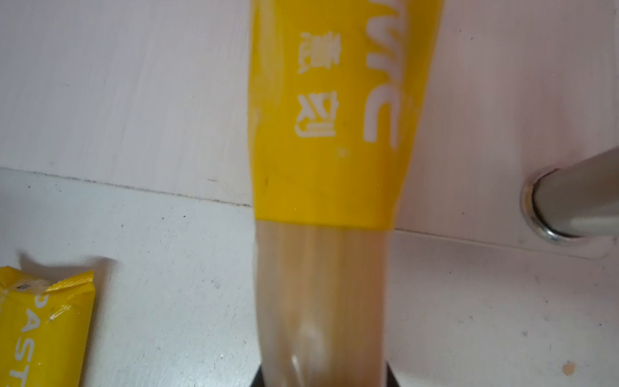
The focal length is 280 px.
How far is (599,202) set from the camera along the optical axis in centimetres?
8.6

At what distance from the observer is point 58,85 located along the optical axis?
0.177 metres

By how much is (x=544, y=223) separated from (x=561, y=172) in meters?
0.021

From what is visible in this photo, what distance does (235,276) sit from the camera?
0.661ft

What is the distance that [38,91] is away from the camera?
180 mm

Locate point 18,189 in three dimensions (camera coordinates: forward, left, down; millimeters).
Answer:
(253, 255, -4)

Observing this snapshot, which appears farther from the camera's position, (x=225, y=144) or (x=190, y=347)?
(x=190, y=347)

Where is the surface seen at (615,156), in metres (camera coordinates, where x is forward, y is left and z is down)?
(0.081, -0.093, -0.011)

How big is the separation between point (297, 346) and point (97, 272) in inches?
8.76

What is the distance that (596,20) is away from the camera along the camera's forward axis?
12.1 cm

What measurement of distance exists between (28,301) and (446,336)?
0.921 ft

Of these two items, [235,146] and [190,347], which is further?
[190,347]

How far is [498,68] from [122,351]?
0.288 m

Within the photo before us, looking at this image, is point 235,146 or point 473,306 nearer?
point 235,146

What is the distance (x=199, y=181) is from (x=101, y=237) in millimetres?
138

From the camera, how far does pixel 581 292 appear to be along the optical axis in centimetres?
16.4

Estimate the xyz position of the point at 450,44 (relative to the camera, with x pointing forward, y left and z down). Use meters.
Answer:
(0.133, -0.069, -0.069)

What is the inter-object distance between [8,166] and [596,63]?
318 millimetres

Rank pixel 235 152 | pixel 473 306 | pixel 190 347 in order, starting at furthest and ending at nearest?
pixel 190 347, pixel 473 306, pixel 235 152

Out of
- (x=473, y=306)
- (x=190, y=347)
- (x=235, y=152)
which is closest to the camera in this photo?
(x=235, y=152)

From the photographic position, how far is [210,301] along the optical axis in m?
0.202

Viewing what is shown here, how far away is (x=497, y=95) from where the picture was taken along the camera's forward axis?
12.5cm

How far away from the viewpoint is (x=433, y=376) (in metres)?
0.173
